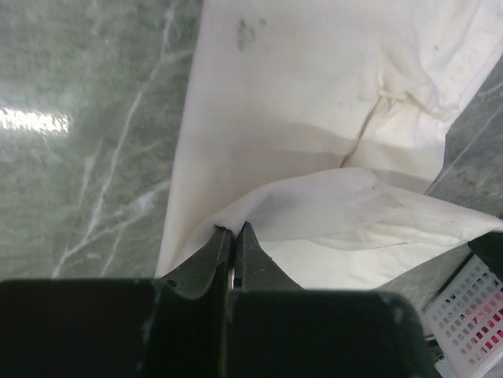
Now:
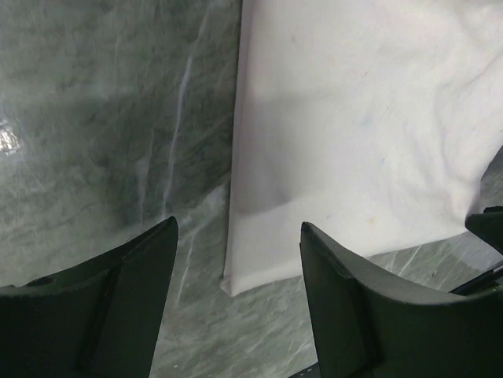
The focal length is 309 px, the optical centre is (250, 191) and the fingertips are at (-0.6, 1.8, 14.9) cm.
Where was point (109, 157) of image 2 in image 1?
[64, 149]
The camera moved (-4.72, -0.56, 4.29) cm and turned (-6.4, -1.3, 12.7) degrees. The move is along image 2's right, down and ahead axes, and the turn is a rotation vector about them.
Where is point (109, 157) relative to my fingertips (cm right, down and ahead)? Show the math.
In image 1: (64, 149)
Lens distortion: small
With the camera's turn undone = (64, 149) rotated by (6.4, 1.3, -12.7) degrees = (62, 156)
Parallax in x = 62 − 109 = -47 px
Pixels from centre = 62 − 250 = -188 px
Depth = (focal length × move right − pixels from centre × move ahead) / parallax = (309 × (-4.72) − (-188) × 4.29) / (-47) = (-1458.48 − (-806.52)) / (-47) = -651.96 / (-47) = 13.9 cm
Right of the camera = (x − centre x) × depth / focal length = (109 − 250) × 13.9 / 309 = -6.3 cm
Down from the camera = (y − centre y) × depth / focal length = (157 − 191) × 13.9 / 309 = -1.5 cm
From the fingertips = (right, down, depth) − fingertips = (-6.3, -1.5, 13.9) − (-0.6, 1.8, 14.9) = (-5.7, -3.3, -1.0) cm
Between the fingers? no
